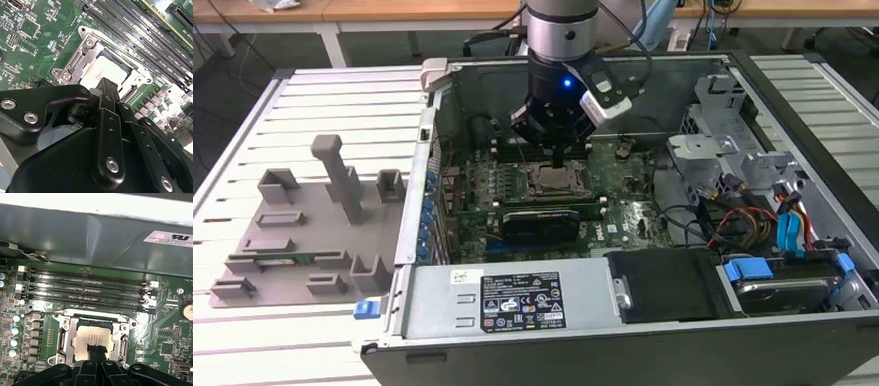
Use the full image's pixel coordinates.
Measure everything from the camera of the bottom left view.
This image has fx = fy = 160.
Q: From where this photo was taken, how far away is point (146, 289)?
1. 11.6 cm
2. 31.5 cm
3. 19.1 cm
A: 3. 19.1 cm
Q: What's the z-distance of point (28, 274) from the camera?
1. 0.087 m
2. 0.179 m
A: 2. 0.179 m
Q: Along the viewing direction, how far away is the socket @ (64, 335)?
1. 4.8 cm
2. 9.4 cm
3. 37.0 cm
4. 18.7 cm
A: 4. 18.7 cm
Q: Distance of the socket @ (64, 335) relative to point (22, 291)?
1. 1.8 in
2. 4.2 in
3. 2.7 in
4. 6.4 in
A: 3. 2.7 in
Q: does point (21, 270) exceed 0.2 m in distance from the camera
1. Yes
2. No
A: 2. No
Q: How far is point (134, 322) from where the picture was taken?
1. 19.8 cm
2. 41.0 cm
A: 1. 19.8 cm
